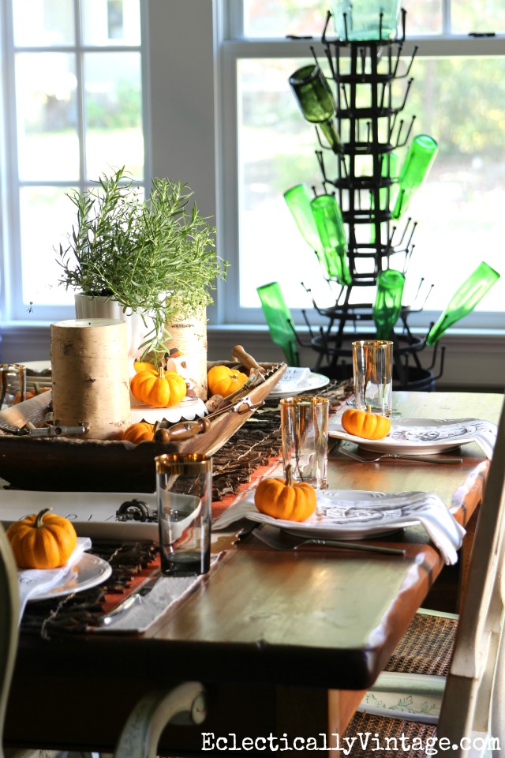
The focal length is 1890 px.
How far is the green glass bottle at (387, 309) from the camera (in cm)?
433.5
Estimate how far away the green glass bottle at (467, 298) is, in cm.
464.4
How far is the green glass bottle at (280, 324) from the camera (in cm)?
466.9
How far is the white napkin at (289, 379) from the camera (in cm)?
364.7
